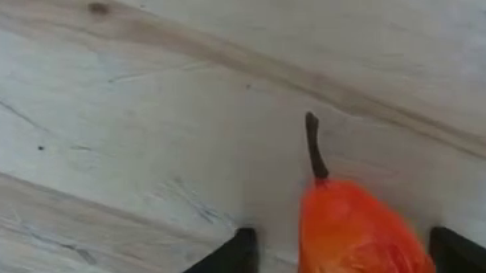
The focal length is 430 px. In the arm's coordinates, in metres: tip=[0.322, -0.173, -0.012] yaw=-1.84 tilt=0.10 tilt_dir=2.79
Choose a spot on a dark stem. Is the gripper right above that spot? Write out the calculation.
Dark stem: at (319, 170)
Spot straight below the gripper: (340, 243)
Error right in the picture ~ -0.005 m
Error up in the picture ~ 0.021 m
Picture right, in the arm's axes = (cos(yaw), sin(yaw)) = (cos(-1.84), sin(-1.84)) = (-0.266, -0.964)
Picture up, in the arm's axes = (-sin(yaw), cos(yaw)) = (0.964, -0.266)
Move = error right * picture right + error up * picture up = -0.005 * (-0.266, -0.964) + 0.021 * (0.964, -0.266) = (0.022, -0.001) m
New position = tip + move = (0.322, -0.173) + (0.022, -0.001) = (0.344, -0.174) m
Length of the move = sqrt(0.022**2 + (-0.001)**2) = 0.022 m
Lined up (within 0.02 m)? 0.022 >= 0.02, so no
